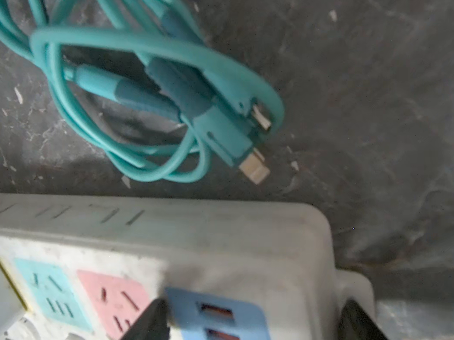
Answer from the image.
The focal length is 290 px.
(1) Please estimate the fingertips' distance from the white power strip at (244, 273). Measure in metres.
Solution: ~0.030 m.
